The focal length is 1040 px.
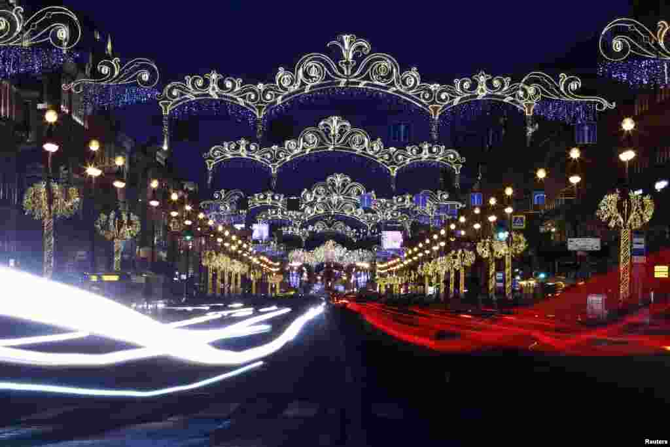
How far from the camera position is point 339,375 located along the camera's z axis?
837 inches

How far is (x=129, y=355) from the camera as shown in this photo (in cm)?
1812

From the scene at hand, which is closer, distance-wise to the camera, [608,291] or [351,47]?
[351,47]

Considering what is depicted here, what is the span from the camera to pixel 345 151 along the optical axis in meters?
35.0

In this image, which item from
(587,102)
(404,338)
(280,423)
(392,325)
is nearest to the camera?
(280,423)

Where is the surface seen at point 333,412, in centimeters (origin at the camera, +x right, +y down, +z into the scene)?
(-2, 265, 1461)

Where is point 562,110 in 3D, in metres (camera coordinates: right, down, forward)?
(6.42, -3.18, 29.48)

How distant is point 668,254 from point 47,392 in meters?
53.5

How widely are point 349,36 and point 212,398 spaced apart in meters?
14.0

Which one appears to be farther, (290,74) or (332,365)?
(290,74)

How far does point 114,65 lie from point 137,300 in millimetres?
24112

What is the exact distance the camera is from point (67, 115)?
70.6 meters

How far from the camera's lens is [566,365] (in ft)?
77.0

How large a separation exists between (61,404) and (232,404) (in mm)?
2667

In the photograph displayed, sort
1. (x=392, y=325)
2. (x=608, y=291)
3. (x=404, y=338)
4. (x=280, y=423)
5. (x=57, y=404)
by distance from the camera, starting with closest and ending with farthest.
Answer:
(x=280, y=423)
(x=57, y=404)
(x=404, y=338)
(x=392, y=325)
(x=608, y=291)

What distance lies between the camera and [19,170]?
66562 mm

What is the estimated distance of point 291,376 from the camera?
2131 centimetres

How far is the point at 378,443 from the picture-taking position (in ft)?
37.6

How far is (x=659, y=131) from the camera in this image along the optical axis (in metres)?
70.1

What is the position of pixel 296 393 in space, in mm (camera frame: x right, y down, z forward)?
(-652, 2886, 17781)

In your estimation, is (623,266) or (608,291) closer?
(623,266)

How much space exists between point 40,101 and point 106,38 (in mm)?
14319

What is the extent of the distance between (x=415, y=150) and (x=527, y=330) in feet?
26.8
